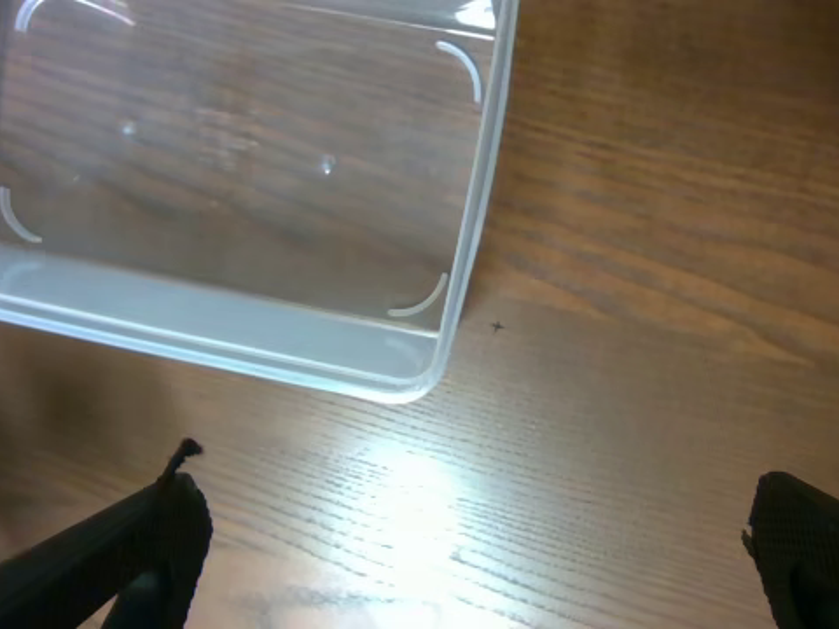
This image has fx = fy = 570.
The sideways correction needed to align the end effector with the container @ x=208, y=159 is 15.1 centimetres to the left.
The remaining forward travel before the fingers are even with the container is 25.1 centimetres.
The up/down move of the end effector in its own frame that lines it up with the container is 1.7 centimetres up.
